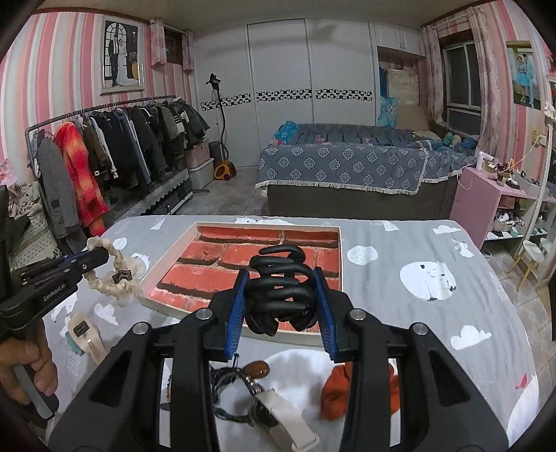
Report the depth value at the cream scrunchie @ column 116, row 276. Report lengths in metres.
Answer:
0.181 metres.
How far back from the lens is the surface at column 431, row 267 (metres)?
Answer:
0.320 metres.
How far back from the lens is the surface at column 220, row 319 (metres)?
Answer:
0.073 metres.
